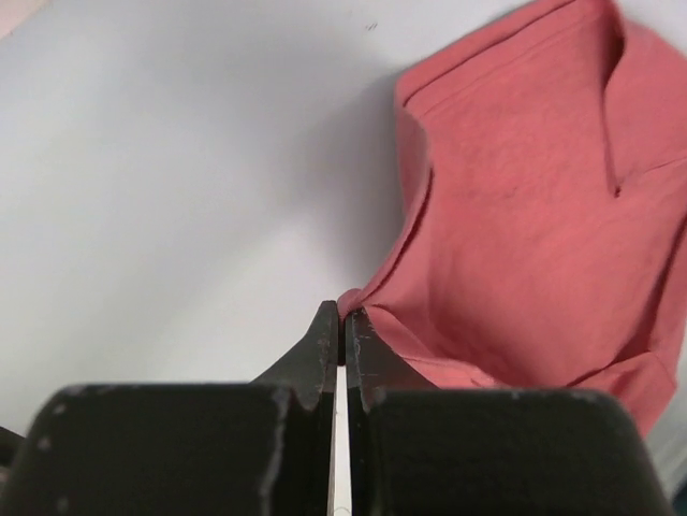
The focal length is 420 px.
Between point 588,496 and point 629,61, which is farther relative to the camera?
point 629,61

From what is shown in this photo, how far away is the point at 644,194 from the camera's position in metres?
0.355

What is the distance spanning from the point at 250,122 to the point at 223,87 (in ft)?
0.075

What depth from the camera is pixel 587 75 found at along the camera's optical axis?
11.87 inches

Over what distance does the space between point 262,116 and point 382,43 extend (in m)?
0.087

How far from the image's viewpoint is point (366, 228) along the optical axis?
0.288 metres

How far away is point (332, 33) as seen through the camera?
0.242 metres

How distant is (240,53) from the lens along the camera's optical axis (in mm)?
231

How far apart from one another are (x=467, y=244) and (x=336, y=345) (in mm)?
227

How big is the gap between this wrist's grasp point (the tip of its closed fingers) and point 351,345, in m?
0.049

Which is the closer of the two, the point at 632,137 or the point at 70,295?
the point at 70,295

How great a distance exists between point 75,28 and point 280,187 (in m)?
0.128

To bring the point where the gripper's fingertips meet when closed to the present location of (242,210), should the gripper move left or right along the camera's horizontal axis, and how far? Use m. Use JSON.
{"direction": "left", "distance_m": 0.060}

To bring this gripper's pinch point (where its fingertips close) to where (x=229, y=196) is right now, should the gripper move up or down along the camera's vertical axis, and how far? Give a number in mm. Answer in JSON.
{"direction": "up", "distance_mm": 57}

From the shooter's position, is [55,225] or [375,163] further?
[375,163]

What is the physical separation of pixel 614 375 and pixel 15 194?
1.644 feet

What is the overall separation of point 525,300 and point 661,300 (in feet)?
0.549

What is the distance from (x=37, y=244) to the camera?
229 mm

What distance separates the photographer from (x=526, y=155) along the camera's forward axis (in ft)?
1.008

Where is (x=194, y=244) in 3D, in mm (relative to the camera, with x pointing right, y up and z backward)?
(-90, 10, -255)

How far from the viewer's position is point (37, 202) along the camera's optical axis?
0.731ft

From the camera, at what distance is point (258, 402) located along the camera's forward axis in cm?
3.3

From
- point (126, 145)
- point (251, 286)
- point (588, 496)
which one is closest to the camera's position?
point (588, 496)

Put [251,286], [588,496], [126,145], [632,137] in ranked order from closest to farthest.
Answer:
[588,496]
[126,145]
[251,286]
[632,137]

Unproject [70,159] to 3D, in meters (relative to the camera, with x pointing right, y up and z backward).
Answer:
(-0.145, 0.054, -0.221)

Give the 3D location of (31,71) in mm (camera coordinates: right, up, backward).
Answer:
(-152, 93, -205)

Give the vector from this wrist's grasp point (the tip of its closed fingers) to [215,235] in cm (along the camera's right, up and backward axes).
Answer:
(-7.6, 3.3, -10.8)
